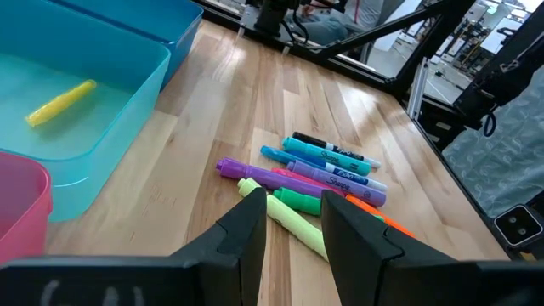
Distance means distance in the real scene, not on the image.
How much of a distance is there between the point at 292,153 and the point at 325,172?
46mm

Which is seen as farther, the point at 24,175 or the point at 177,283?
the point at 24,175

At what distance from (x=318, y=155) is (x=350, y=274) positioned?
0.270 meters

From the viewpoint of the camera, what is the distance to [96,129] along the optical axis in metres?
0.252

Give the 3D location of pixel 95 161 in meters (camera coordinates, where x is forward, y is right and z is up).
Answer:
(0.172, -0.112, -0.004)

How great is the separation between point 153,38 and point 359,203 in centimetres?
39.2

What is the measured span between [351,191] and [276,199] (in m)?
0.105

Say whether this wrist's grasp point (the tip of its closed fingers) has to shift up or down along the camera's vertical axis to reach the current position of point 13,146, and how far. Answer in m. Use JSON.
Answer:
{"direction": "up", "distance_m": 0.026}

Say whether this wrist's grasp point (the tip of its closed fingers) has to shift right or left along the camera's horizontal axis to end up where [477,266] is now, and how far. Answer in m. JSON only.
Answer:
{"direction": "right", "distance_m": 0.018}

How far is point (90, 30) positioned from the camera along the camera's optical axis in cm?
26.5

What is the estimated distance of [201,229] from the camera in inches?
8.65

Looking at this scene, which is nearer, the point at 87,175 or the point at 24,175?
the point at 24,175

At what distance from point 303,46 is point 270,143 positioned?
1.256ft

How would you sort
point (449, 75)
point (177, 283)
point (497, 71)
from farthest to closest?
point (449, 75), point (497, 71), point (177, 283)

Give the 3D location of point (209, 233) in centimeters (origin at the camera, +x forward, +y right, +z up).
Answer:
(6.8, -1.6, -1.9)

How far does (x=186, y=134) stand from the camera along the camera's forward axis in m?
0.298

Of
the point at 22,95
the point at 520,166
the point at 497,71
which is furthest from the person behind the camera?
the point at 520,166

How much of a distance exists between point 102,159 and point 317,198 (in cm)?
19.2

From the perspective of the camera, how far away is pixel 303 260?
23.5 cm

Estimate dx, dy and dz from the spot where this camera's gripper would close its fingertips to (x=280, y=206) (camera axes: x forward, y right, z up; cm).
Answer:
(14.4, -0.4, -2.7)

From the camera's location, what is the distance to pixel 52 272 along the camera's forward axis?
0.035 metres

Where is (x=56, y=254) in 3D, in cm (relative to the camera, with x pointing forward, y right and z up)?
(16.7, -13.3, -6.1)

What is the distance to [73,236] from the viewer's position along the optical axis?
7.00 inches

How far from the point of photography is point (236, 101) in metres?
0.391

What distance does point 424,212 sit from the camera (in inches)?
14.49

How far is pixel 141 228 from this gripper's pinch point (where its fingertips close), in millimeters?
144

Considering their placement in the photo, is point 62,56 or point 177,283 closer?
point 177,283
